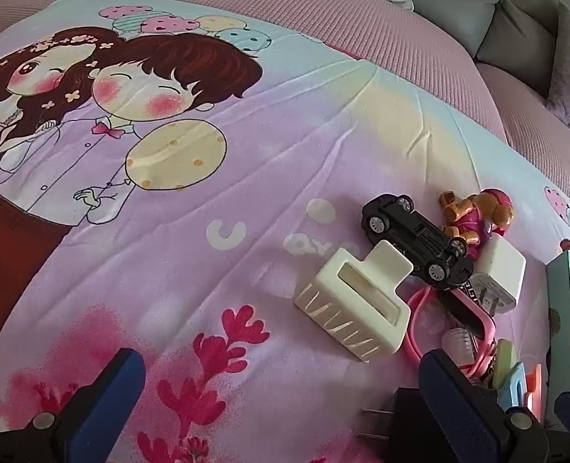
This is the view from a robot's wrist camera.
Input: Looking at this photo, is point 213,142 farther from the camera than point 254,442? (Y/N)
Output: Y
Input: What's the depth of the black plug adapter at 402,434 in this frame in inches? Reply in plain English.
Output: I'd say 4.6in.
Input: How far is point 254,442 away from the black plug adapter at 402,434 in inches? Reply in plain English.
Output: About 2.6in apart.
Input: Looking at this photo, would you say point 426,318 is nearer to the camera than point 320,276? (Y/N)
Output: N
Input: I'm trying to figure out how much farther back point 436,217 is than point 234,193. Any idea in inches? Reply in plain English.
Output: 1.3in farther.
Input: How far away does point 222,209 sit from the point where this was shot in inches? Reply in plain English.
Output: It's 7.2in away.
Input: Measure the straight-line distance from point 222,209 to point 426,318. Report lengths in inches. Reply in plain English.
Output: roughly 5.4in
